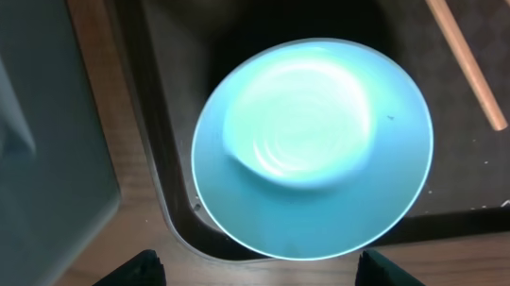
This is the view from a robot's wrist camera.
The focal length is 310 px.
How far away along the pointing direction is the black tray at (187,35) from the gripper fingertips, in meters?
0.112
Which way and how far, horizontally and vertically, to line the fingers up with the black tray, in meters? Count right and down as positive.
-0.037, -0.059
